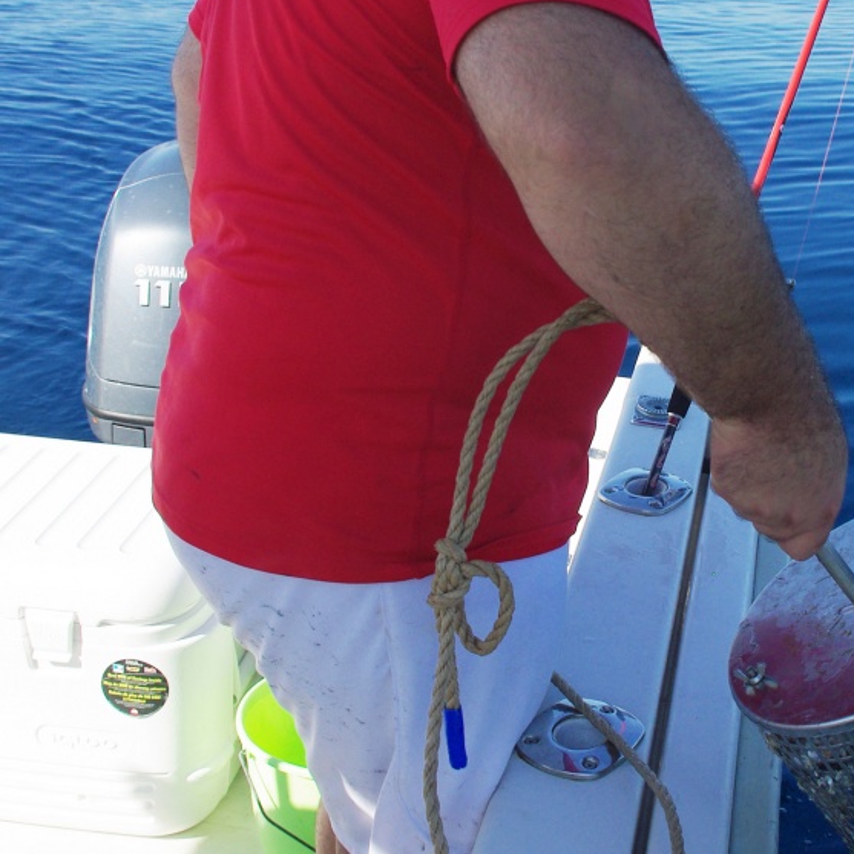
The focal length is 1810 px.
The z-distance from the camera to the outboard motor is 3.47m.
